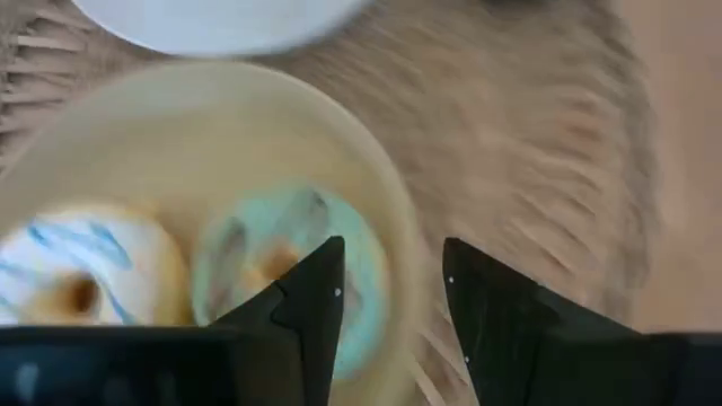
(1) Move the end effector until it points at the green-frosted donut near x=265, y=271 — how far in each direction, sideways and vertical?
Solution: It needs 51 millimeters left and 24 millimeters down.
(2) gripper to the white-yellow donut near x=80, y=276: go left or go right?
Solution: Confirmed: left.
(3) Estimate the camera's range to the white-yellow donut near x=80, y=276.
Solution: It's about 150 millimeters away.
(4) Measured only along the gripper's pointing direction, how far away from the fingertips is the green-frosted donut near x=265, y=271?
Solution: 37 millimeters along the approach axis.
